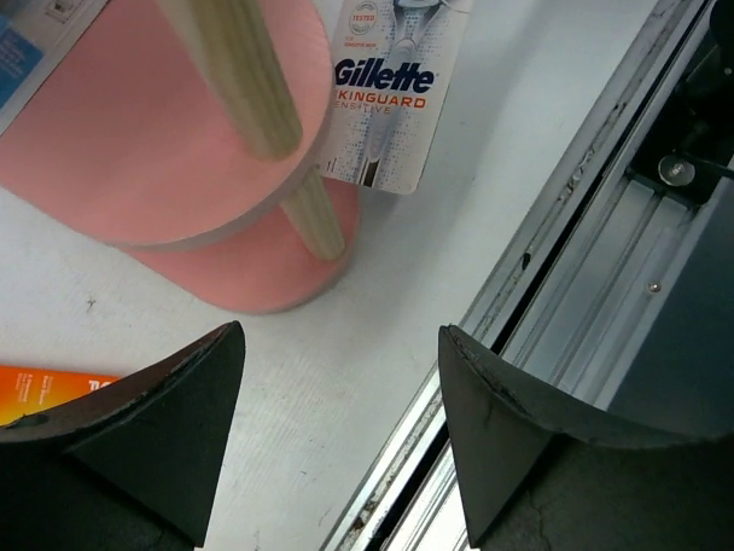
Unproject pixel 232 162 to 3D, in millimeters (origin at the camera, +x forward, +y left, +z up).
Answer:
(231, 66, 55)

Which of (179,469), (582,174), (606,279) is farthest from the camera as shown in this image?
(582,174)

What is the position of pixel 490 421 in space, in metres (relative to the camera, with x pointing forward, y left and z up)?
(0.092, -0.024, -0.028)

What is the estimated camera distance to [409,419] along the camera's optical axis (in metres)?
0.383

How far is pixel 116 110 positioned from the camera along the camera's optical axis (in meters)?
0.244

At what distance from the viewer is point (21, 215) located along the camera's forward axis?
1.476ft

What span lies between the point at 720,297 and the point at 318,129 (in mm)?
362

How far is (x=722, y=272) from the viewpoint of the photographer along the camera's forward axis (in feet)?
1.296

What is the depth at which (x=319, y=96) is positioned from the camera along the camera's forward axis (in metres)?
0.238

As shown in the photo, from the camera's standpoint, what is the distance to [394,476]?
14.75 inches

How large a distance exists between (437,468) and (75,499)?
1.153 ft

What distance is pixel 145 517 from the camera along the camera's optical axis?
0.264 feet

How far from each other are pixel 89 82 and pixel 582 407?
10.99 inches

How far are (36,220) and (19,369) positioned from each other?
14.7 cm

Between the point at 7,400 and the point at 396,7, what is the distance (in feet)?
1.385

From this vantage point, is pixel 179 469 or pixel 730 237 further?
pixel 730 237

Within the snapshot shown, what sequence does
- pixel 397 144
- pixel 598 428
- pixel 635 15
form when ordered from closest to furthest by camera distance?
pixel 598 428
pixel 397 144
pixel 635 15

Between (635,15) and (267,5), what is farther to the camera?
(635,15)

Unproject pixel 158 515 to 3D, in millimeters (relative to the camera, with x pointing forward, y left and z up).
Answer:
(86, 38, -44)

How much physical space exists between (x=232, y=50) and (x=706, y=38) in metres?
0.486

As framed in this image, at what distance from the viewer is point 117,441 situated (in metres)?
0.071

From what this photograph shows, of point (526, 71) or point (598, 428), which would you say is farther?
point (526, 71)

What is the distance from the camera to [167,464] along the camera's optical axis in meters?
0.089
